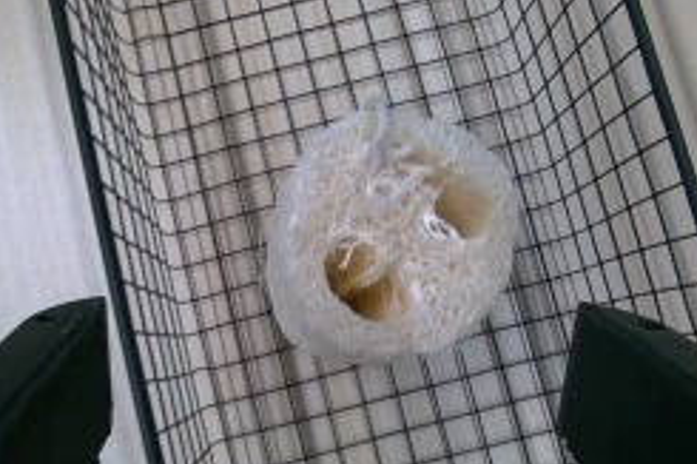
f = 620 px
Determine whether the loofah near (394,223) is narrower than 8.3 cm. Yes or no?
yes
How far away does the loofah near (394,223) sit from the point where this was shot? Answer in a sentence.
Looking through the camera, the loofah near (394,223) is about 0.151 m away.
